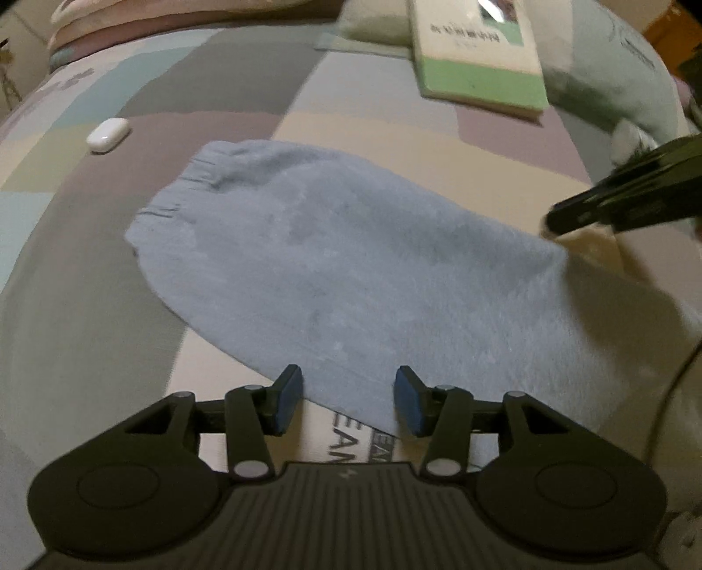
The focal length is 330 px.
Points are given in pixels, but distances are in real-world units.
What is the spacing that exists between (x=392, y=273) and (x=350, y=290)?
3.0 cm

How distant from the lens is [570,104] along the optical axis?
344mm

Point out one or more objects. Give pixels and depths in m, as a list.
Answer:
- book [478,57]: 0.300 m

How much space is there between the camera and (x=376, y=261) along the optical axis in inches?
8.45

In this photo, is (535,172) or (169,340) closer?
(169,340)

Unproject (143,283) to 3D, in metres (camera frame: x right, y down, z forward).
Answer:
(-0.140, -0.009, 0.197)

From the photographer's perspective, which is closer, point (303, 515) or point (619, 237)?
point (303, 515)

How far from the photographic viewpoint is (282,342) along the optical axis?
0.612 feet

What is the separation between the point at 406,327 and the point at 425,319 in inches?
0.53

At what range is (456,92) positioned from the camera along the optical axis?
310mm

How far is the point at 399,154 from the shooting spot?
26.6 centimetres

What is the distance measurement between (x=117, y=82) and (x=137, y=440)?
1.891 feet

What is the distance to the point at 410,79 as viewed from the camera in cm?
33.8

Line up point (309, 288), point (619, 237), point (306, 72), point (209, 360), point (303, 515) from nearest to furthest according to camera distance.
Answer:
point (303, 515) < point (209, 360) < point (309, 288) < point (619, 237) < point (306, 72)

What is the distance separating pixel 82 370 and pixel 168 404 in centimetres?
14.9

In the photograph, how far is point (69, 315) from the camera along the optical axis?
18.1cm

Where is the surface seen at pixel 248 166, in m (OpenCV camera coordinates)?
(-0.075, -0.098, 0.230)

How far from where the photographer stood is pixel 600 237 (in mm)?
240
